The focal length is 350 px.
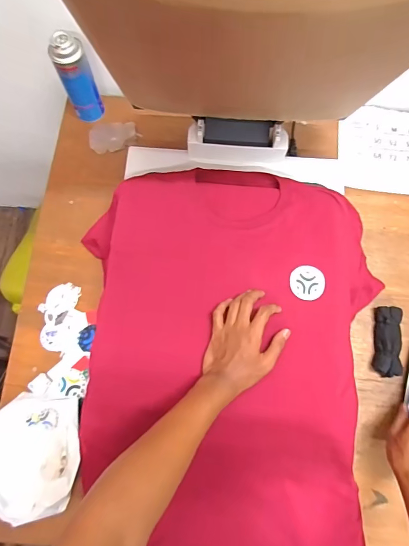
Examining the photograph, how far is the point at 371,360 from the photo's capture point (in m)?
0.669

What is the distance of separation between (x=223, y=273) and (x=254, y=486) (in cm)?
37.4

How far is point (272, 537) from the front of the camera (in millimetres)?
586

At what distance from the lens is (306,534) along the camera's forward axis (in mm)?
582

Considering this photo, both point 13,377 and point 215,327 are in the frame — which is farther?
point 13,377

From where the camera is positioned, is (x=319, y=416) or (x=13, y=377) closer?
(x=319, y=416)

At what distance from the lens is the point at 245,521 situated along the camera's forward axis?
1.972ft

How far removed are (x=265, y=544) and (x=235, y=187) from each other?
61.1cm

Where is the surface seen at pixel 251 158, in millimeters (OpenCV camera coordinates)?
(89, -218, 671)

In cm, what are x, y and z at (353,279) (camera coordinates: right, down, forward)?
(28.2, 1.3, 66.6)

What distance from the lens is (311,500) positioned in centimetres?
59.1

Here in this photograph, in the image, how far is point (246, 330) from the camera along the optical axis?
0.532 m

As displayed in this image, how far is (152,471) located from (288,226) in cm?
44.5

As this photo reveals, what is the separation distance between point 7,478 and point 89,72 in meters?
0.769

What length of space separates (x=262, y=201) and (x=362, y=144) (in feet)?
1.087

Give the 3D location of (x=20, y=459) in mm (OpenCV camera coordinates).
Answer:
(-320, 323, 612)

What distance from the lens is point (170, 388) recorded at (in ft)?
1.849

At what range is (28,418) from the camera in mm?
617

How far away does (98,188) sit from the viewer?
767 mm

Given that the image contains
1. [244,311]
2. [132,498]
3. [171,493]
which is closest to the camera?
[132,498]

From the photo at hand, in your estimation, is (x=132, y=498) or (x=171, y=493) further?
(x=171, y=493)

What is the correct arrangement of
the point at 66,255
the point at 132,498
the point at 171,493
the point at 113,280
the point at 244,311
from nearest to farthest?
the point at 132,498 < the point at 171,493 < the point at 244,311 < the point at 113,280 < the point at 66,255

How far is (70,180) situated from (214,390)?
54.2 centimetres
